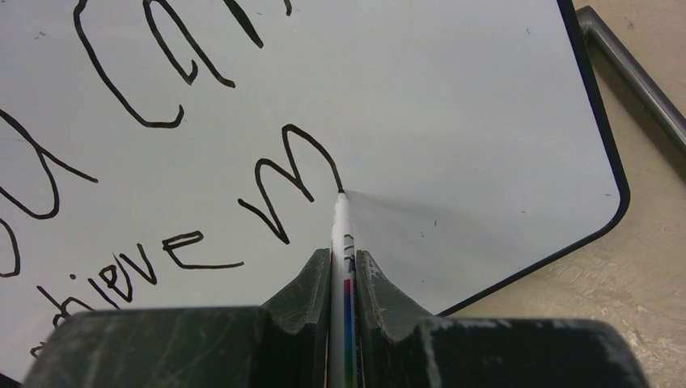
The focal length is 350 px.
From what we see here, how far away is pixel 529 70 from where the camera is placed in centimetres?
16.8

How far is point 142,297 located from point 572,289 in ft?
0.932

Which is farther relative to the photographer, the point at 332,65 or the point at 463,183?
the point at 463,183

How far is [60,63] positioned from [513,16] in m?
0.202

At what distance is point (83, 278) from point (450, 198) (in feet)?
0.737

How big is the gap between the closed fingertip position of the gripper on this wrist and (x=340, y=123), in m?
0.069

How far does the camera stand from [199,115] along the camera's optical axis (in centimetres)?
16.8

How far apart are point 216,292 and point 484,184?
0.577 feet

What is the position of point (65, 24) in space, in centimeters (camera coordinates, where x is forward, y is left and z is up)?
(14.6, 11.9, 7.3)

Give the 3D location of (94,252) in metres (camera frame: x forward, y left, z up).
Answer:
(0.203, 0.149, -0.031)

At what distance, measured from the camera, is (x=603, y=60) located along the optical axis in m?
0.253

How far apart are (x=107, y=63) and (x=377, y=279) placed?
0.151 m

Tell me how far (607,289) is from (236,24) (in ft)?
0.888

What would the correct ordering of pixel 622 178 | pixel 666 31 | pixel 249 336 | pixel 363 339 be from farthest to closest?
pixel 666 31 > pixel 622 178 > pixel 363 339 > pixel 249 336

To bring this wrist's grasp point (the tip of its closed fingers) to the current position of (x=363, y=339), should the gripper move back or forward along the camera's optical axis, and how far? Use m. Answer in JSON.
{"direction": "back", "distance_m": 0.062}

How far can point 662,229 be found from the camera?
22.7 centimetres

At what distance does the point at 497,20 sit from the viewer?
0.511 ft

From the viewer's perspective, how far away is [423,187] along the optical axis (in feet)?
0.639

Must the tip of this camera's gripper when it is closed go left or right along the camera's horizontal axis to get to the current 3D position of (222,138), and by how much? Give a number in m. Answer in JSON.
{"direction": "left", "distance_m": 0.061}

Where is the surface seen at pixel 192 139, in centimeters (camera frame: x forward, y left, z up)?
(17.4, 7.8, 3.0)

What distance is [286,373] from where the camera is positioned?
0.163 ft

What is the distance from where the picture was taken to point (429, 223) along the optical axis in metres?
0.207

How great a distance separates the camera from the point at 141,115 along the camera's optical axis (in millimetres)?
166

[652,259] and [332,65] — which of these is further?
[652,259]

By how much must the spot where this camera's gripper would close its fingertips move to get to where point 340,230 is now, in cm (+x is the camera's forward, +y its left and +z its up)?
(0.5, 0.2, 1.2)

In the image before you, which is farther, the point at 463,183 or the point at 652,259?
the point at 652,259

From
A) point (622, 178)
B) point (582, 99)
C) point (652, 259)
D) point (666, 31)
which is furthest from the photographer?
point (666, 31)
